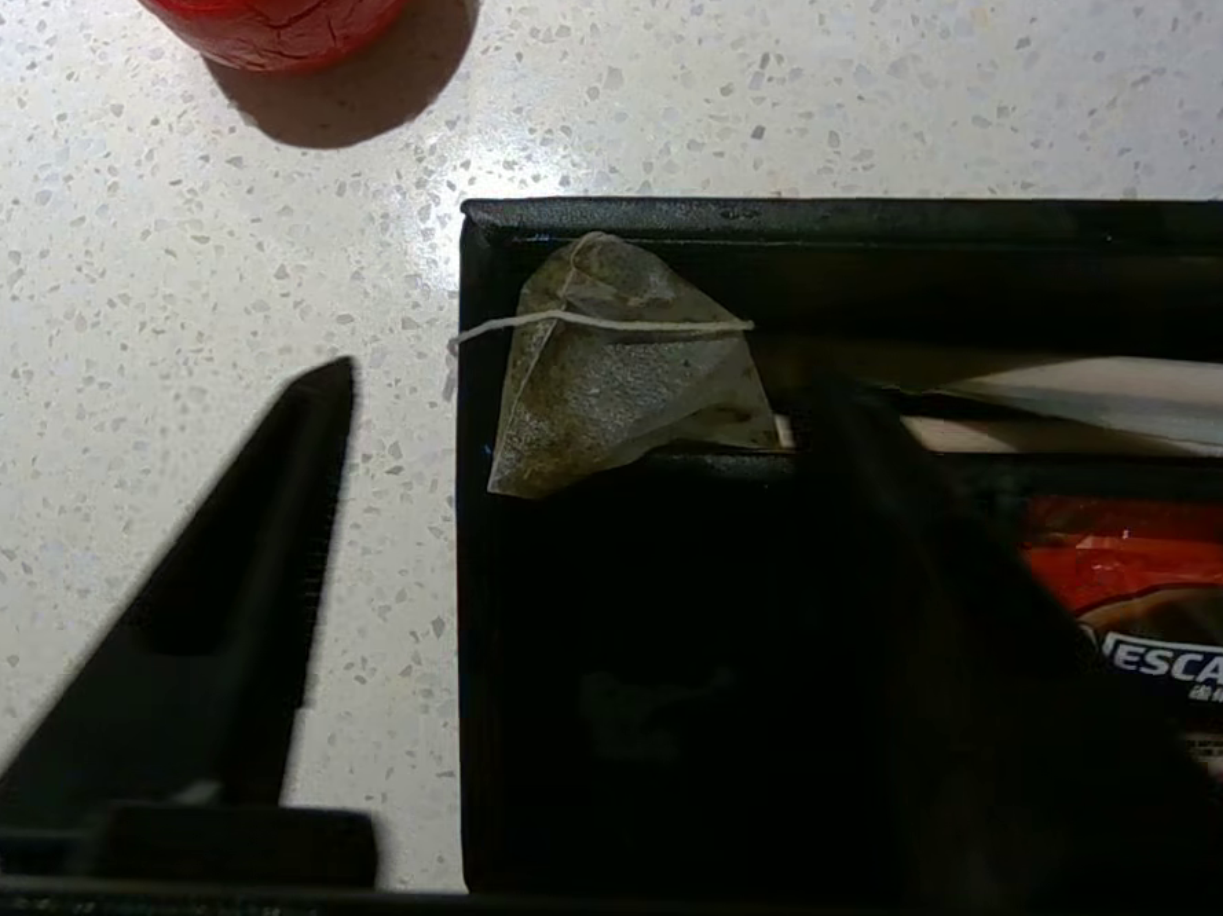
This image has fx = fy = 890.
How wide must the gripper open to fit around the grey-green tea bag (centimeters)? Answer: 3.6 centimetres.
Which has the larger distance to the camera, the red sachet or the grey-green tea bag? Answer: The red sachet.
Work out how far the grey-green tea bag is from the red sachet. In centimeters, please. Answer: 11.6 centimetres.
